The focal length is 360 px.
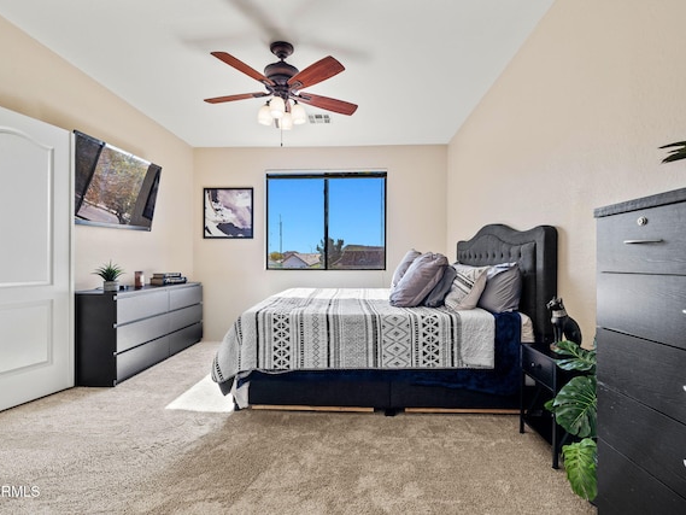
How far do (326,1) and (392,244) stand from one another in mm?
3270

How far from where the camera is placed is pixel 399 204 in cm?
509

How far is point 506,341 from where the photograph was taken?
7.76 feet

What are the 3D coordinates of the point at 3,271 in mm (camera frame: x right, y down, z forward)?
(-2295, 98, 2403)

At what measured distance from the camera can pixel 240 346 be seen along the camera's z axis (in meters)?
2.40

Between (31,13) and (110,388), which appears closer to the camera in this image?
(31,13)

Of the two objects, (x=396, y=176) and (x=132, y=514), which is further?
(x=396, y=176)

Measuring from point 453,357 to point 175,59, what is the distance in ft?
10.2

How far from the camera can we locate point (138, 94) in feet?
11.5

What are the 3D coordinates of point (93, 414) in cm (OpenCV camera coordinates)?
(-169, 106, 242)

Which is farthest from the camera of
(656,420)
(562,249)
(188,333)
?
(188,333)

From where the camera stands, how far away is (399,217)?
5.09 meters

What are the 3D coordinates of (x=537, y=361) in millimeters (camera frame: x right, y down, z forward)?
(1049, 561, 1959)

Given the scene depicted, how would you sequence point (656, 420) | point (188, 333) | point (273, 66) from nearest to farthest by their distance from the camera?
point (656, 420) → point (273, 66) → point (188, 333)

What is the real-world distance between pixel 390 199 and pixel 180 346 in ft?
10.8

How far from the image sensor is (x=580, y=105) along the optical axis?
6.67 feet

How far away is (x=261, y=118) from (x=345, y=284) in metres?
2.78

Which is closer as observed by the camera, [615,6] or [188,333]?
[615,6]

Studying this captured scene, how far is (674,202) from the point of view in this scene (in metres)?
0.93

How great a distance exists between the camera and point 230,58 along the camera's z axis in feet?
7.48

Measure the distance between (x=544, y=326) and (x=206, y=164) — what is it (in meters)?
4.69

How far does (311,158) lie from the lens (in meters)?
5.11

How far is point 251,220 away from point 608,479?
4.70m
